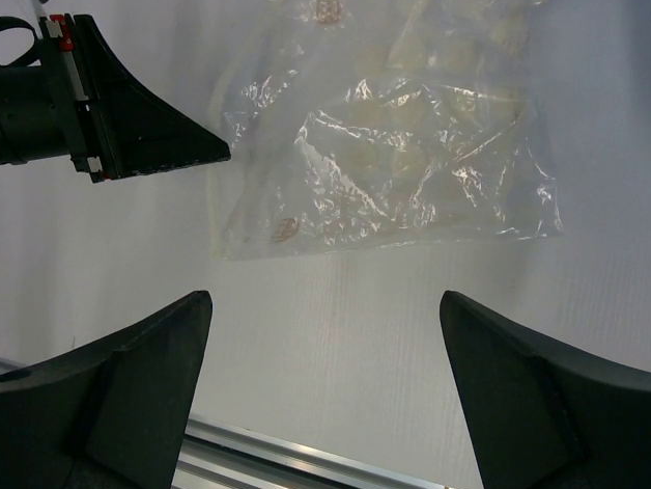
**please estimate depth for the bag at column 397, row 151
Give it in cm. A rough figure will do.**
The bag at column 397, row 151 sits about 34 cm away.

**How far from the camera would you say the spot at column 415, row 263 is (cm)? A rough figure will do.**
About 34 cm from the camera.

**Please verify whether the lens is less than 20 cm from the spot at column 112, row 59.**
no

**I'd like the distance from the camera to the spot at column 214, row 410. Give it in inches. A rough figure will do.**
That's 16 in.

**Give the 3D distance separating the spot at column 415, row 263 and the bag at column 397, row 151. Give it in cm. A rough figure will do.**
About 10 cm apart.

